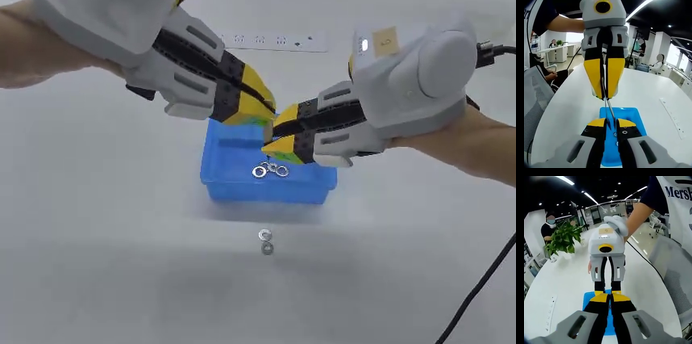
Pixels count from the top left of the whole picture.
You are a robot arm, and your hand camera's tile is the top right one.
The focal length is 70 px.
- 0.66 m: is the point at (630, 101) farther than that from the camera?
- no
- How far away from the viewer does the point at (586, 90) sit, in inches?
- About 13.7 in.
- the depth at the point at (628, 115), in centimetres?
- Close to 23.4 cm.
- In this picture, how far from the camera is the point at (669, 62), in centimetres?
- Looks like 339.4 cm.
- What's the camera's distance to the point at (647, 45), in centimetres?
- 345.4 cm.
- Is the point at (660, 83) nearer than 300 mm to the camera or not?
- no
